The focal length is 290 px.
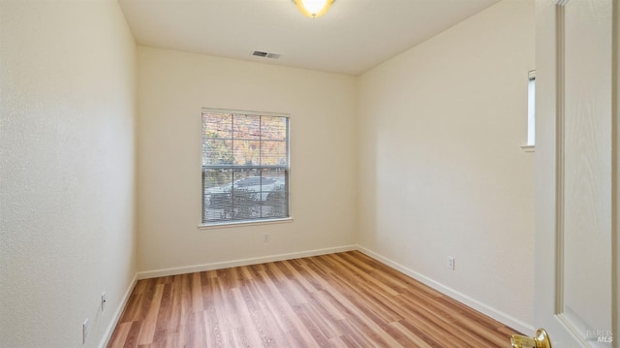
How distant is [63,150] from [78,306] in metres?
0.85

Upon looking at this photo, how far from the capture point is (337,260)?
3973 mm

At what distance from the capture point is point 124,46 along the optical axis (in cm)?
263

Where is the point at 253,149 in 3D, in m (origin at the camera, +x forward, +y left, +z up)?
(3.85, 0.76, 0.32)

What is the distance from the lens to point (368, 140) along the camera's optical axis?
164 inches

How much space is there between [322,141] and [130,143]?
2.38 m

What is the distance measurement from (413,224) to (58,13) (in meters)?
3.37

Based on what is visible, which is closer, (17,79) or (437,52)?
(17,79)

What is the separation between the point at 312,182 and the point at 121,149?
93.2 inches

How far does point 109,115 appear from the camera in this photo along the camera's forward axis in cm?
216

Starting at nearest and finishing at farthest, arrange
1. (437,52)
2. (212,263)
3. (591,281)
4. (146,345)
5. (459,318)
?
1. (591,281)
2. (146,345)
3. (459,318)
4. (437,52)
5. (212,263)

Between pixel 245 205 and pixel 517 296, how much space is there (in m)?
3.01

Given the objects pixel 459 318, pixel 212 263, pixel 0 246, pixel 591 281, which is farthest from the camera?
pixel 212 263

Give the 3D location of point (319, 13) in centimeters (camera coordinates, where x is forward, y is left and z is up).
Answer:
(230, -7, 129)

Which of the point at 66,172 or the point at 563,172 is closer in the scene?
the point at 563,172

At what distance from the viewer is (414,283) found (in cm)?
316

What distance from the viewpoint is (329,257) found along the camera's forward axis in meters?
4.10

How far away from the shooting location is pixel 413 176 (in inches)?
132

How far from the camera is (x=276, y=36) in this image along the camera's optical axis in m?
3.02

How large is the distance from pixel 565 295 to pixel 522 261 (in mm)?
1964

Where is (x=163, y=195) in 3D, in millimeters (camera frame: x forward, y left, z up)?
(3389, 1729, -251)

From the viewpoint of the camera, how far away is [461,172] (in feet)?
8.98

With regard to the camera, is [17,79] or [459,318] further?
[459,318]
